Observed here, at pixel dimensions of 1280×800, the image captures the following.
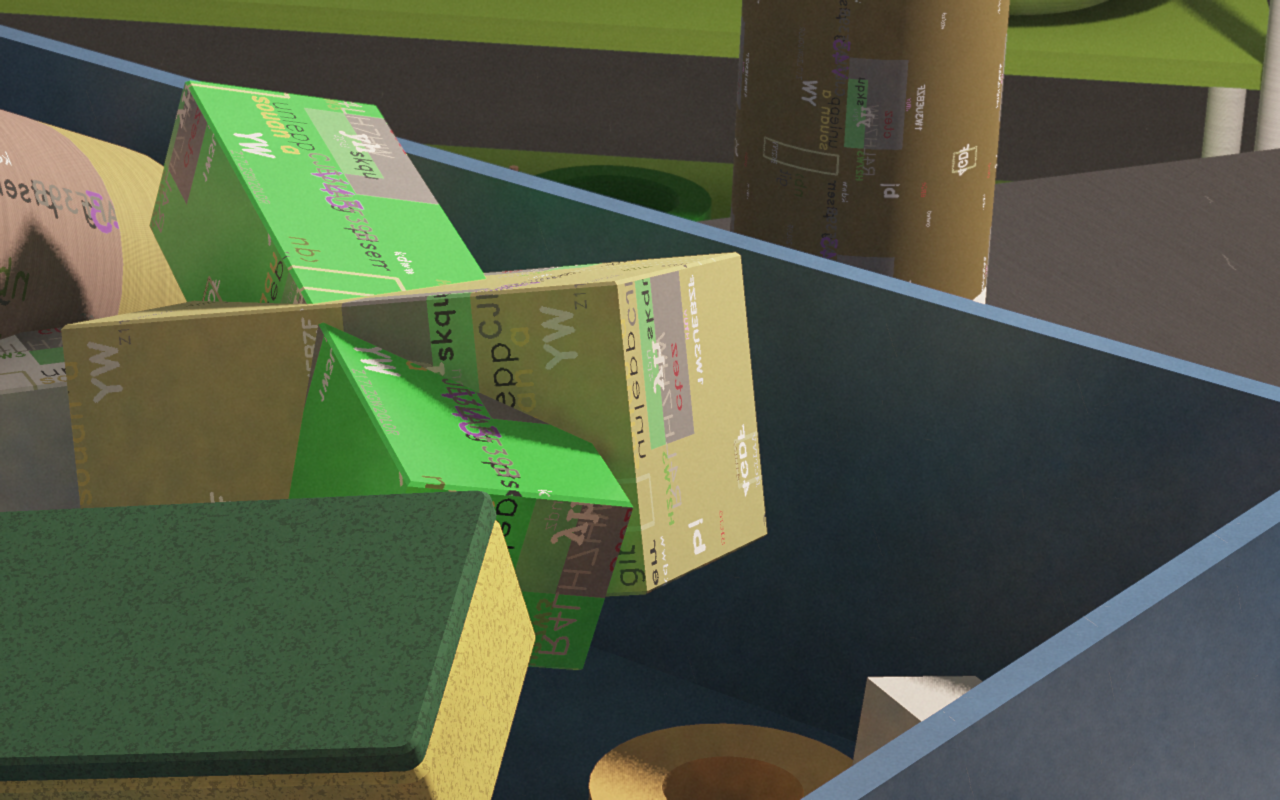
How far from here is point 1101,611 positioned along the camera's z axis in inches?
28.44

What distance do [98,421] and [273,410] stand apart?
4.1 cm

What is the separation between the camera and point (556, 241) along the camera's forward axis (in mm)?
935

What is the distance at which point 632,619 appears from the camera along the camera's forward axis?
95.5 cm

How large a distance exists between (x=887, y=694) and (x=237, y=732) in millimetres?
200

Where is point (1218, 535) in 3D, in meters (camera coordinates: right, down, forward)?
(0.115, 0.027, 0.758)

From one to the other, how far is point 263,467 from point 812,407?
15.4cm

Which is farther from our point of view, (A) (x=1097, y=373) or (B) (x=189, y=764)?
(A) (x=1097, y=373)

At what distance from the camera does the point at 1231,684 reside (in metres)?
0.767

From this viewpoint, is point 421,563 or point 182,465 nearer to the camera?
point 421,563

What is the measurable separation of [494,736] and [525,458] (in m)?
0.085

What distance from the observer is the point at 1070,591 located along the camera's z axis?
872 millimetres

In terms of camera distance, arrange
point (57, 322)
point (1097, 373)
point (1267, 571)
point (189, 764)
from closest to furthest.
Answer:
point (189, 764)
point (1267, 571)
point (1097, 373)
point (57, 322)

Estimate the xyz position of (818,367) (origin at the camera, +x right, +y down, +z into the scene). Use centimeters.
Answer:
(4.2, -0.8, 89.7)

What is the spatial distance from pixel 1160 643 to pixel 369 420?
6.43 inches

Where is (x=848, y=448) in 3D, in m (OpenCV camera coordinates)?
(0.049, 0.011, 0.899)

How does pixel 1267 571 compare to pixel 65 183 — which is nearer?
pixel 1267 571

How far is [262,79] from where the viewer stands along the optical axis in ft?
11.649

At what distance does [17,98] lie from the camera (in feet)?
3.396

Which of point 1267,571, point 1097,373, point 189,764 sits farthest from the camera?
point 1097,373

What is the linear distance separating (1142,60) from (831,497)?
1092 millimetres

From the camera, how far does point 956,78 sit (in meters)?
1.066

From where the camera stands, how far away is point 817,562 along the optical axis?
914mm
